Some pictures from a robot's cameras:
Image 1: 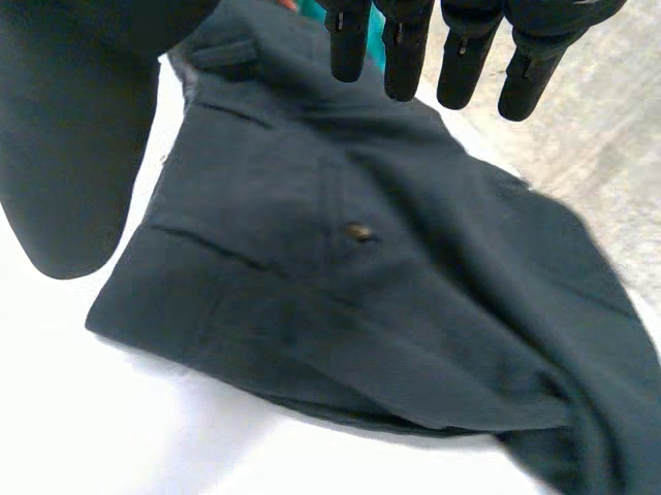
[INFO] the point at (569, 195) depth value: 0.65 m
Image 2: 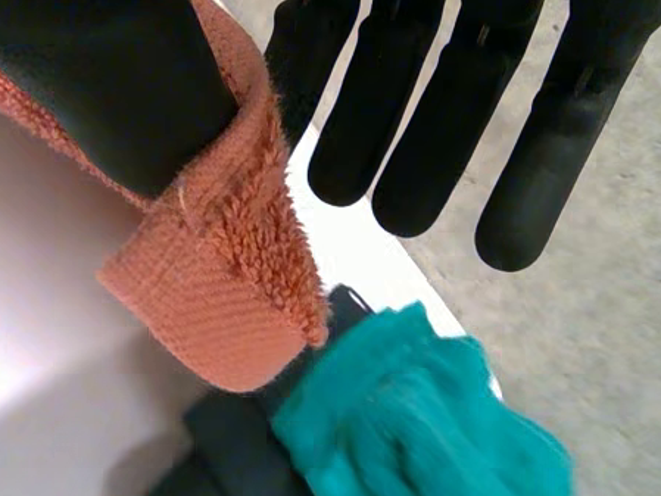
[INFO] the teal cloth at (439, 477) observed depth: 0.24 m
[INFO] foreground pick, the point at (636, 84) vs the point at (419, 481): the point at (419, 481)
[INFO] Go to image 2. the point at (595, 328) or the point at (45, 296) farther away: the point at (595, 328)
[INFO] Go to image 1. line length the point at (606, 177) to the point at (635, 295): 0.18 m
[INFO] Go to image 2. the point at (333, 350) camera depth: 0.36 m
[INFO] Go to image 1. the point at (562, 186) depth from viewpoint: 0.66 m
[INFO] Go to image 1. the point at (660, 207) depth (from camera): 0.57 m
